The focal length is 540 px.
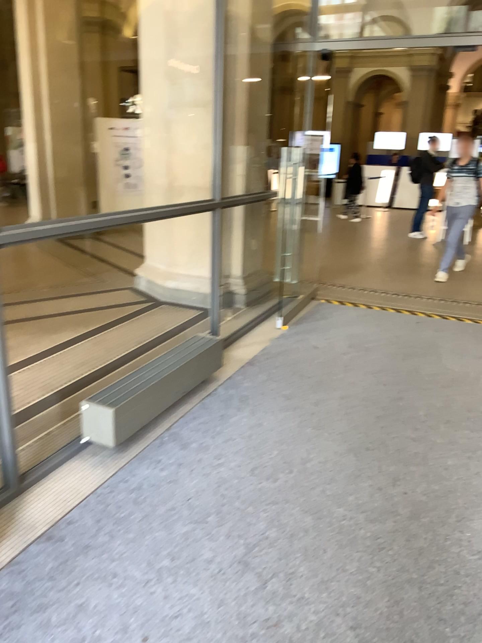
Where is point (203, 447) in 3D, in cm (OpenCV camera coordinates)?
(-20, 67, 283)

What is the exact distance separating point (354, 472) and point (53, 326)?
2985mm

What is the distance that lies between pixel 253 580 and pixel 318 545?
1.08ft

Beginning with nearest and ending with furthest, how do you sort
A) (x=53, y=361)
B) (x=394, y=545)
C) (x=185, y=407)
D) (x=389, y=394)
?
(x=394, y=545), (x=185, y=407), (x=389, y=394), (x=53, y=361)

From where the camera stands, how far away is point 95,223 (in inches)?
102

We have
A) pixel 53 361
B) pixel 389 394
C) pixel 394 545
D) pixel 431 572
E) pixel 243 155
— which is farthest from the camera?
pixel 243 155

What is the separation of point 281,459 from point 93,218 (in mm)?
1523

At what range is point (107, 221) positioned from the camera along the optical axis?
2664 millimetres

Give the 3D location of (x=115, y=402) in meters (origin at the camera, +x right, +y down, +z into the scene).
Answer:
(-0.64, 0.42, 2.72)

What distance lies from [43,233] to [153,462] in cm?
121

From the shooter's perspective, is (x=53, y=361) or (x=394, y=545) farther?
(x=53, y=361)

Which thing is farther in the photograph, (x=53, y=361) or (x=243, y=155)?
(x=243, y=155)

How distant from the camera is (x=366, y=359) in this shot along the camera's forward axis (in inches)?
163

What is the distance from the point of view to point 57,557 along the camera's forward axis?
2047 mm

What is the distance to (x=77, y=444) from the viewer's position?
2.75m

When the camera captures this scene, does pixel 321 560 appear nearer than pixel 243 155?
Yes

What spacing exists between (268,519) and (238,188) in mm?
3093

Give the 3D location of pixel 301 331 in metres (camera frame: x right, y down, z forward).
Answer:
(0.52, 0.10, 4.70)

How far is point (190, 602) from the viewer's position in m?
1.86

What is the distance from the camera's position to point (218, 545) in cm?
213

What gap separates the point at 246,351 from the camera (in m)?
4.23

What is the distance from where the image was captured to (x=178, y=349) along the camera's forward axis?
3367 mm

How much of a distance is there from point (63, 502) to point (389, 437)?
5.69 ft
